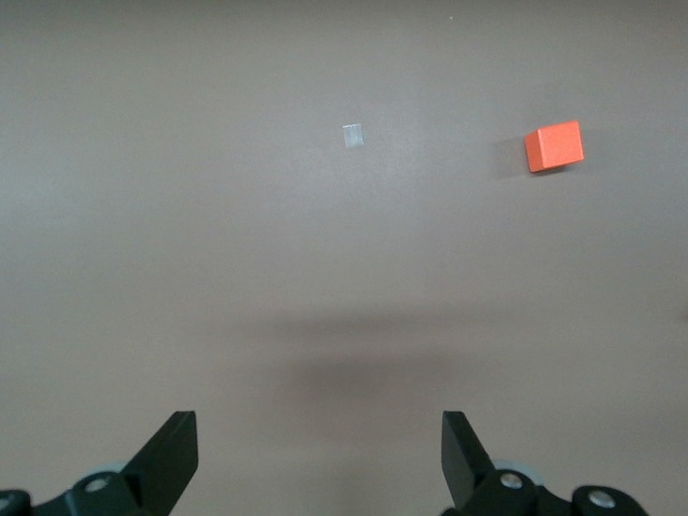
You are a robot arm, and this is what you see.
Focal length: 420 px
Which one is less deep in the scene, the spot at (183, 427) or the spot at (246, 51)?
The spot at (183, 427).
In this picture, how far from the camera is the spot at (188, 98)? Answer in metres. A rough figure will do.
0.57 m.
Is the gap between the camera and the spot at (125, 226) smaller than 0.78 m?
Yes.
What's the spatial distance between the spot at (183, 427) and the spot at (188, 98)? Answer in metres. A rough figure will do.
0.55 m.
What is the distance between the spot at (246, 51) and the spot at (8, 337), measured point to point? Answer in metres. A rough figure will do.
0.55 m.
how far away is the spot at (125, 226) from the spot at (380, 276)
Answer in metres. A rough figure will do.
0.37 m.
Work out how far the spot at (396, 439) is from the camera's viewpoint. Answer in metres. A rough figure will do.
0.60 m.
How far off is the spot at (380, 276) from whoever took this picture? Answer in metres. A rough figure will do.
0.58 m.
